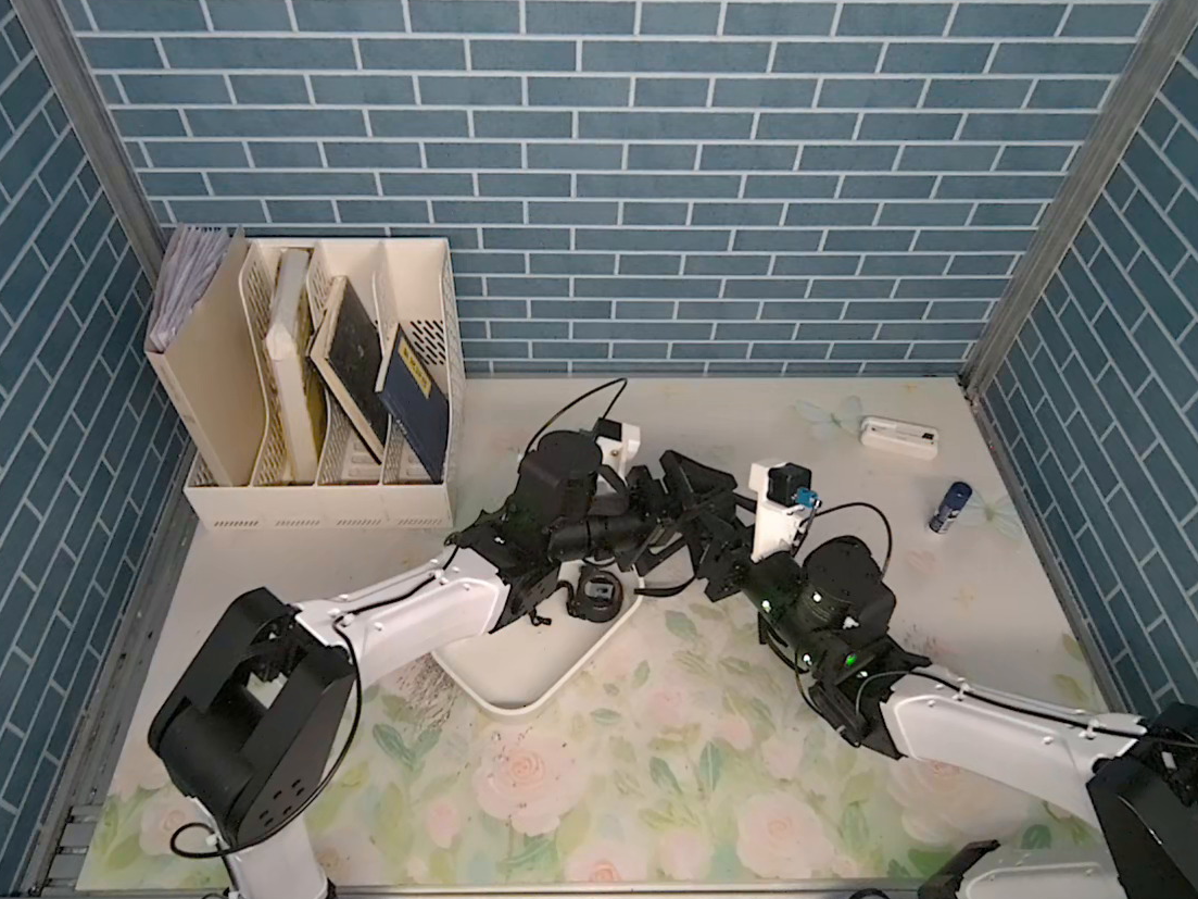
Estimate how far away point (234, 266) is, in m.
0.949
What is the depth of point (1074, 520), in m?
1.052
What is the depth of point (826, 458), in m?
1.152
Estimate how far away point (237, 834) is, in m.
0.458
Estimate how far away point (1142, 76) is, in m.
0.891
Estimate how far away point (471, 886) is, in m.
0.800
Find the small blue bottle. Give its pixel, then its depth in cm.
(959, 494), 99.2 cm
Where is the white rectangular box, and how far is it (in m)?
(921, 440), 1.139 m
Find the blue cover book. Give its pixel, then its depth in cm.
(418, 409), 105.1 cm
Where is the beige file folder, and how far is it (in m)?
(200, 339), 0.878 m
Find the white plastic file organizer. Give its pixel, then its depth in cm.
(360, 359), 104.4 cm
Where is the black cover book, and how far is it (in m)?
(345, 352), 1.013 m
